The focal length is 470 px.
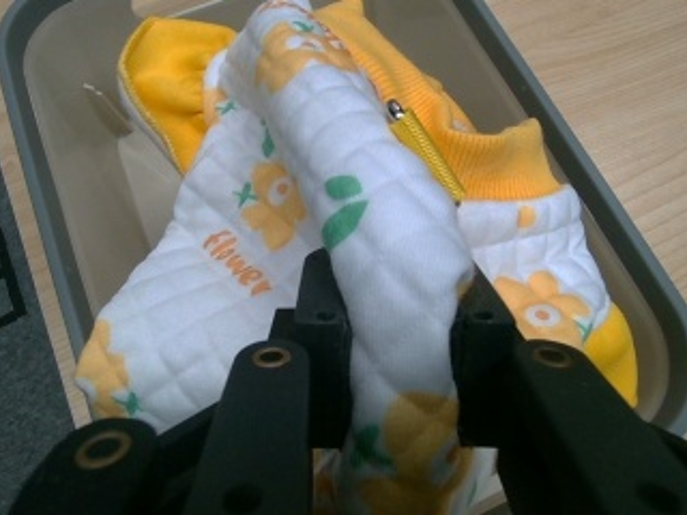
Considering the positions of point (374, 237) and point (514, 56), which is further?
point (514, 56)

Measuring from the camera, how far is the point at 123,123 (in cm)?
26.6

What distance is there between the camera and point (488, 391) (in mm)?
80

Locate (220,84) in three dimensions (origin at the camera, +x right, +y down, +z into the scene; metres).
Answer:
(-0.043, -0.060, 0.162)

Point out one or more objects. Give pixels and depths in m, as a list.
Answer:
- smooth grey plastic bin (569, 138): 0.176 m

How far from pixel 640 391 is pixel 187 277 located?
6.20 inches

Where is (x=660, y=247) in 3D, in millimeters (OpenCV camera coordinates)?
(175, -5, 258)

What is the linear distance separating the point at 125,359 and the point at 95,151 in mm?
176

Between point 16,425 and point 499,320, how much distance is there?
96.9 centimetres

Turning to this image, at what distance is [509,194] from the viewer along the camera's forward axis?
0.471 ft

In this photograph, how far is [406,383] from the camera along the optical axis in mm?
80

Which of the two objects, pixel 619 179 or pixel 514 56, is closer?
pixel 514 56

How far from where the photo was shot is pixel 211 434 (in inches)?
2.21

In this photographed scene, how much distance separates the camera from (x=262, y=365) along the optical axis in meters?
0.070

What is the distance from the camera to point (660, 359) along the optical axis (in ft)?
0.530

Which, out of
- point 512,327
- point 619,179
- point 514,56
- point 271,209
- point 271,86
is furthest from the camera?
point 619,179

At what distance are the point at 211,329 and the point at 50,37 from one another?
0.603 ft

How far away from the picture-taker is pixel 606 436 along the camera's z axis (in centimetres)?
5.6
